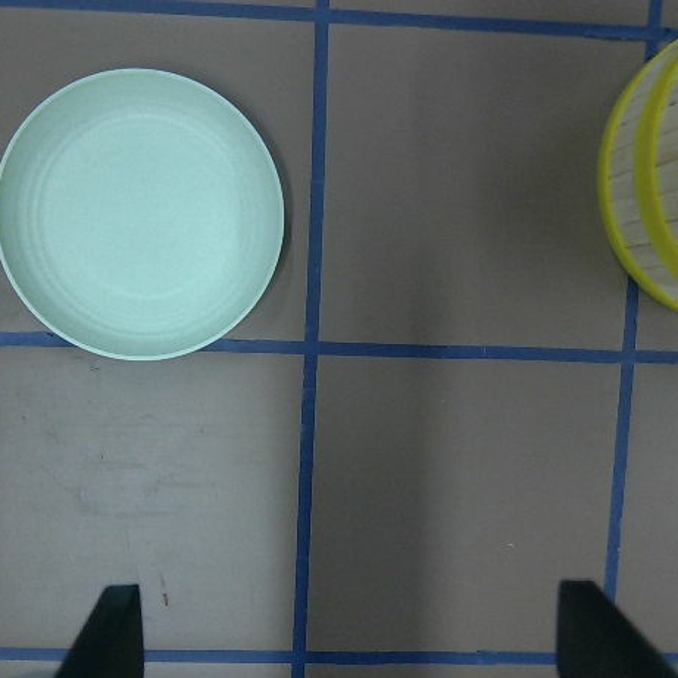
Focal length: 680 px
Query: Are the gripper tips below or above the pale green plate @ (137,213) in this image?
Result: Below
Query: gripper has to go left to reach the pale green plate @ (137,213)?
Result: Yes
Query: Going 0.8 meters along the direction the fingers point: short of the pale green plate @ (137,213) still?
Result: No
